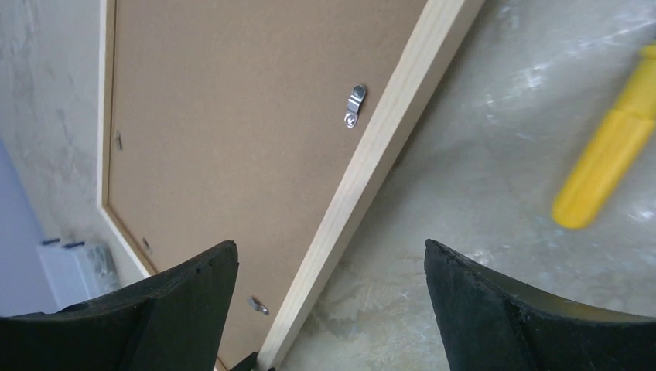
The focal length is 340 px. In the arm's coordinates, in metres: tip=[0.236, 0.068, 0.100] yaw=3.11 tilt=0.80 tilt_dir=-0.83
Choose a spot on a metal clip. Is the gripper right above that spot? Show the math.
Metal clip: at (358, 93)
Going straight down, the gripper lands at: (408, 202)
Offset right in the picture: about -0.028 m
Offset up in the picture: about 0.067 m
Picture right, in the arm's axes = (cos(yaw), sin(yaw)) = (cos(3.11), sin(3.11)) = (-1.000, 0.032)
Picture up, in the arm's axes = (-sin(yaw), cos(yaw)) = (-0.032, -1.000)
Move = offset right * picture right + offset up * picture up = -0.028 * (-1.000, 0.032) + 0.067 * (-0.032, -1.000) = (0.026, -0.068) m
New position = tip + move = (0.236, 0.068) + (0.026, -0.068) = (0.262, 0.000) m
Length of the move = sqrt(0.026^2 + (-0.068)^2) = 0.073 m
Lined up (within 0.02 m)? 0.073 >= 0.02, so no
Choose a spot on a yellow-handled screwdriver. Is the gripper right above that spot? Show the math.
Yellow-handled screwdriver: at (620, 138)
Going straight down, the gripper lands at: (408, 202)
Offset right in the picture: about 0.096 m
Offset up in the picture: about 0.049 m
Picture right, in the arm's axes = (cos(yaw), sin(yaw)) = (cos(3.11), sin(3.11)) = (-1.000, 0.032)
Picture up, in the arm's axes = (-sin(yaw), cos(yaw)) = (-0.032, -1.000)
Move = offset right * picture right + offset up * picture up = 0.096 * (-1.000, 0.032) + 0.049 * (-0.032, -1.000) = (-0.098, -0.046) m
New position = tip + move = (0.236, 0.068) + (-0.098, -0.046) = (0.138, 0.022) m
Length of the move = sqrt((-0.098)^2 + (-0.046)^2) = 0.108 m
Lined up (within 0.02 m)? 0.108 >= 0.02, so no
